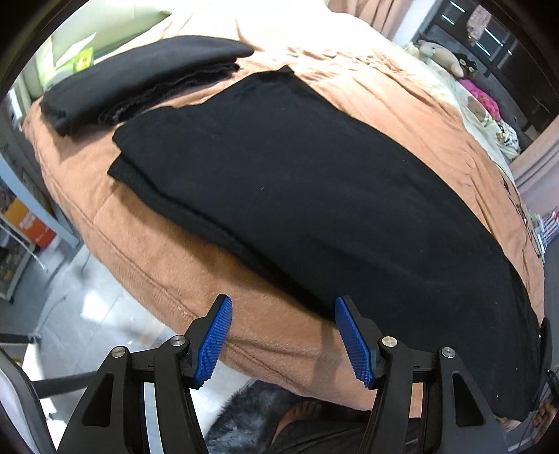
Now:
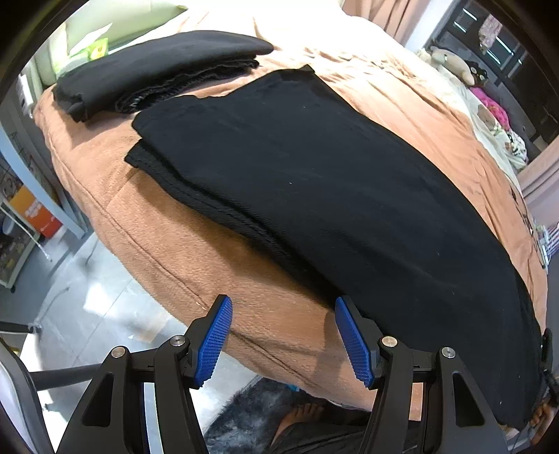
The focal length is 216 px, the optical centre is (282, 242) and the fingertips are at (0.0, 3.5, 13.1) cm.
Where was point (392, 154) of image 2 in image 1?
[374, 151]
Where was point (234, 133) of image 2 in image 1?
[210, 141]
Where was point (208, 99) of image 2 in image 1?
[185, 107]
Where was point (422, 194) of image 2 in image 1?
[407, 191]
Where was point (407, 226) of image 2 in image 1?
[388, 224]
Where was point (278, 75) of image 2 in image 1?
[257, 77]
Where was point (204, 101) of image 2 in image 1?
[181, 110]
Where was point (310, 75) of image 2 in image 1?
[289, 76]
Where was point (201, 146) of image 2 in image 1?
[177, 157]
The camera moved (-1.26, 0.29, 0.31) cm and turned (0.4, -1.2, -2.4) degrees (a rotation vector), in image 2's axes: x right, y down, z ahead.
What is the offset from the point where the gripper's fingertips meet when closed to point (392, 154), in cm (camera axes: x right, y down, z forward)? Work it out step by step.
Same point in image 1: (374, 151)
Lens distortion: too large to triangulate
Depth by eye ≈ 20.1 cm
Right of the camera ≈ 12.1 cm
Down from the camera ≈ -9.7 cm
From the fingertips = (right, down, depth) - fingertips = (12.1, -9.7, 20.1) - (0.0, 3.5, 13.1) = (12.1, -13.2, 7.0) cm
Between the fingers? no
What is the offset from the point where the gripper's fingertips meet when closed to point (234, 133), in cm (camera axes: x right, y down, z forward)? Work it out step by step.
Same point in image 1: (210, 141)
Lens distortion: too large to triangulate
Depth by eye ≈ 14.4 cm
Right of the camera ≈ -3.6 cm
Down from the camera ≈ -8.2 cm
From the fingertips = (right, down, depth) - fingertips = (-3.6, -8.2, 14.4) - (0.0, 3.5, 13.1) = (-3.6, -11.7, 1.3) cm
Between the fingers? no
